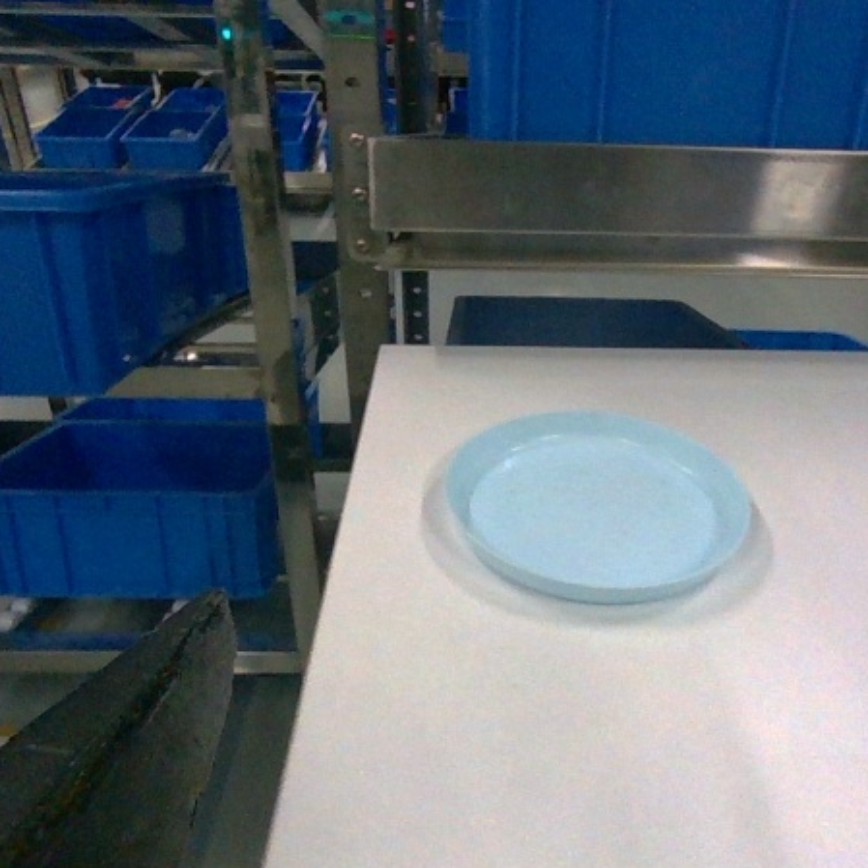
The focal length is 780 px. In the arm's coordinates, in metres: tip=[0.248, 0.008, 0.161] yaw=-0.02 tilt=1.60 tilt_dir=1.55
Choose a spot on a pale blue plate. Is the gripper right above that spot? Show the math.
Pale blue plate: pixel (600, 507)
Going straight down, the gripper lands: below the picture
Gap right in the picture: about 0.060 m
Gap up in the picture: about 0.328 m
Picture right, in the arm's axes = (cos(yaw), sin(yaw)) = (cos(-0.02), sin(-0.02)) = (1.000, -0.020)
Picture up, in the arm's axes = (-sin(yaw), cos(yaw)) = (0.020, 1.000)
Move = gap right * picture right + gap up * picture up = 0.060 * (1.000, -0.020) + 0.328 * (0.020, 1.000) = (0.067, 0.327) m
Target = tip + move = (0.248, 0.008) + (0.067, 0.327) = (0.315, 0.335) m
Distance to move = sqrt(0.067^2 + 0.327^2) = 0.334 m
Lined up (within 0.02 m)? 0.334 >= 0.02, so no
